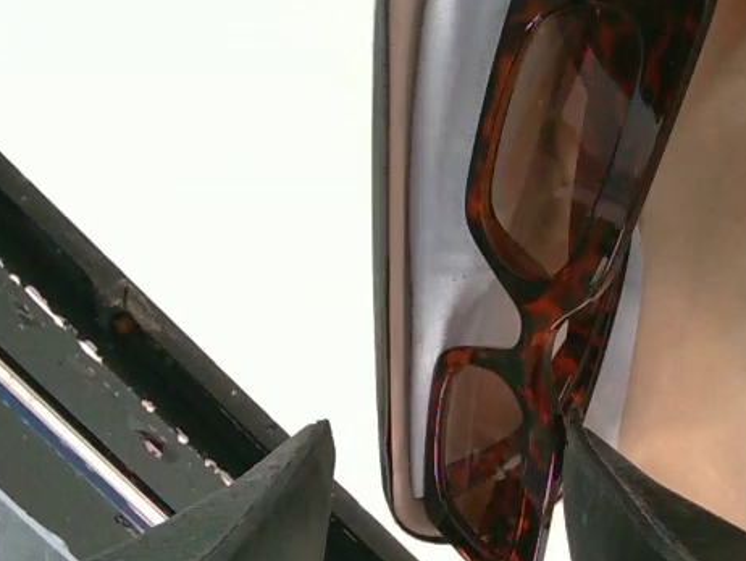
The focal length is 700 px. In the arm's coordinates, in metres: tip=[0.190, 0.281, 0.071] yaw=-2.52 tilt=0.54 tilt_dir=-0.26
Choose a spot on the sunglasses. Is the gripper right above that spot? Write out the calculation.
Sunglasses: pixel (556, 215)
Going straight down, the gripper lands at: (481, 384)
Offset right in the picture: about 0.014 m
Offset up in the picture: about 0.042 m
Picture right, in the arm's axes = (cos(yaw), sin(yaw)) = (cos(-2.52), sin(-2.52)) = (-0.813, -0.582)
Picture up, in the arm's axes = (-sin(yaw), cos(yaw)) = (0.582, -0.813)
Move = offset right * picture right + offset up * picture up = 0.014 * (-0.813, -0.582) + 0.042 * (0.582, -0.813) = (0.013, -0.042) m
Goal = tip + move = (0.190, 0.281) + (0.013, -0.042) = (0.203, 0.239) m
Length of the move = sqrt(0.013^2 + (-0.042)^2) = 0.044 m
Lined up (within 0.02 m)? 0.044 >= 0.02, so no
